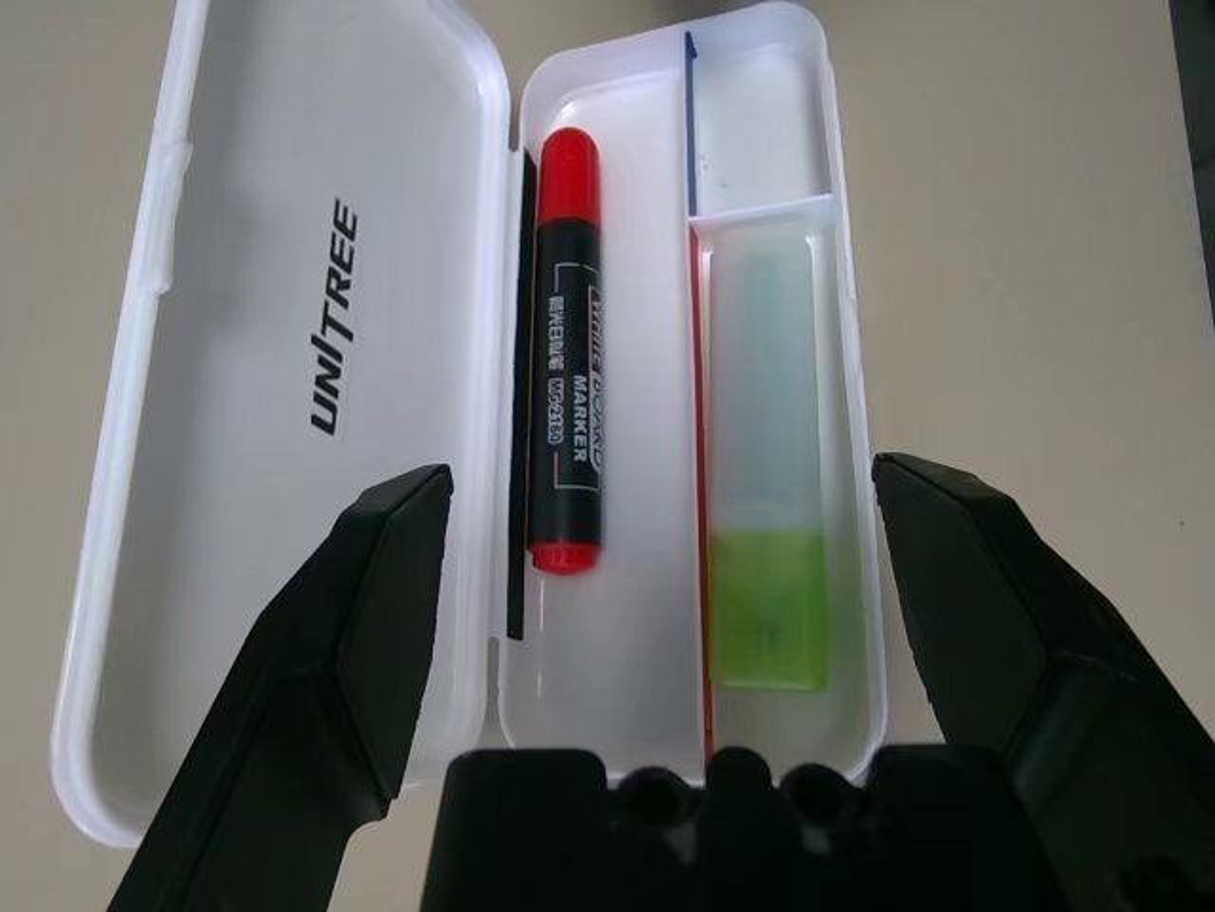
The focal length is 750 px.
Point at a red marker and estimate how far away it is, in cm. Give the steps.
Location: (566, 361)
Edge pixels: (533, 351), (601, 353)
Size in pixels = sqrt((601 - 533)**2 + (353 - 351)**2) = 68 px
Real size ~ 1.8 cm
Distance = focal length * real size / size in pixels = 750 * 1.8 / 68 = 19.9 cm
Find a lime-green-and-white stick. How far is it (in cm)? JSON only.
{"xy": [769, 474], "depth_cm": 17.8}
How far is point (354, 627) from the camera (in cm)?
8.3
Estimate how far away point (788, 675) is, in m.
0.16
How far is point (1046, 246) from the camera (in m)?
0.18
